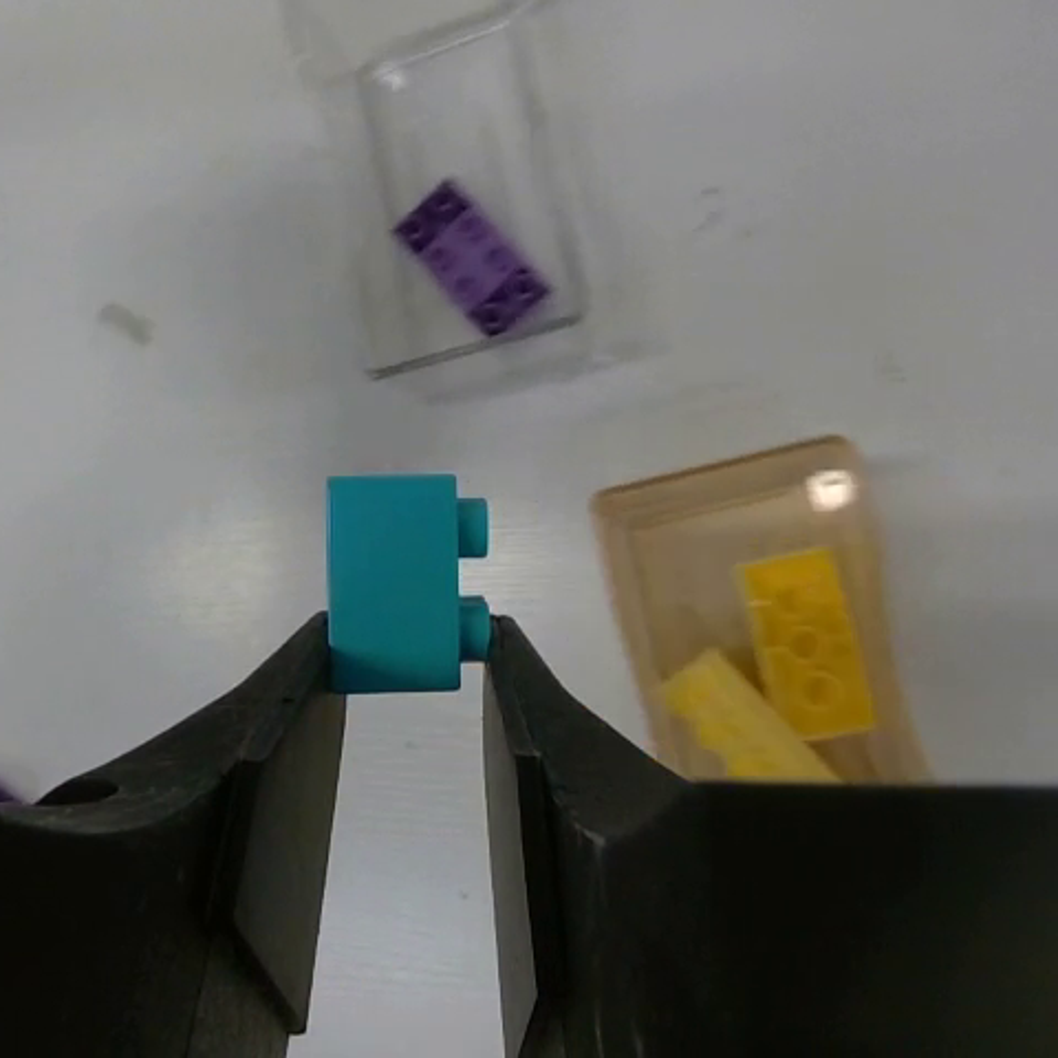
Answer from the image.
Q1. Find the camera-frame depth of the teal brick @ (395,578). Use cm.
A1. Somewhere near 13 cm.

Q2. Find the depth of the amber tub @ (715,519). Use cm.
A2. Somewhere near 33 cm.

